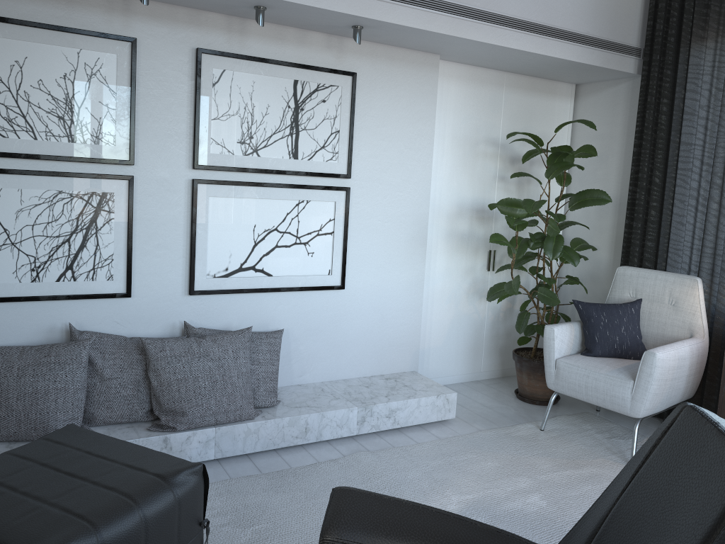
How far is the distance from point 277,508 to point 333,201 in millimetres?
1466

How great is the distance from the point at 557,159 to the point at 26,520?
2.88 m

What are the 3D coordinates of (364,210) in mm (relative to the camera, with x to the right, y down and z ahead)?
(9, -186, 3241)

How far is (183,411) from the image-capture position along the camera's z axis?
2.51 meters

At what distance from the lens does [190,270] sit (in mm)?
2813

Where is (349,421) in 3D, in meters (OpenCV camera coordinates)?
(-0.06, 0.80, 2.89)

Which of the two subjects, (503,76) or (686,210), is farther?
(503,76)

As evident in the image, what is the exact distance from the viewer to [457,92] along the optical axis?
3573mm

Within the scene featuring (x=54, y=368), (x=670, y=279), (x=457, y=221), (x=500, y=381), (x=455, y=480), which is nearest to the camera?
(x=54, y=368)

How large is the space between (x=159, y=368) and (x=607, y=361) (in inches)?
81.0

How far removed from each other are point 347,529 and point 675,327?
235 centimetres

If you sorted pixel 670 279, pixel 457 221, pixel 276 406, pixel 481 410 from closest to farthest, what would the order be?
pixel 276 406 → pixel 670 279 → pixel 481 410 → pixel 457 221

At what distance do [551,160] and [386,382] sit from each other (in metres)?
1.48

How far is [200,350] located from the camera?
2.63 m

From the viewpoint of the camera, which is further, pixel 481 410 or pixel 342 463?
pixel 481 410

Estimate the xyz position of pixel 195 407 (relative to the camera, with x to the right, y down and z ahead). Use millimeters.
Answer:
(-675, 648, 2528)

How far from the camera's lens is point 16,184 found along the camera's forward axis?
8.01 ft

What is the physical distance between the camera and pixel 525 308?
12.3 feet

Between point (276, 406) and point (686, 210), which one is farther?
point (686, 210)

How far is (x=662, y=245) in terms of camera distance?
132 inches

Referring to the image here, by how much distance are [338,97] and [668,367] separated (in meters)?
1.96

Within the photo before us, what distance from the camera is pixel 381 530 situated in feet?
4.66

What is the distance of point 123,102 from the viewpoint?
2.59 metres
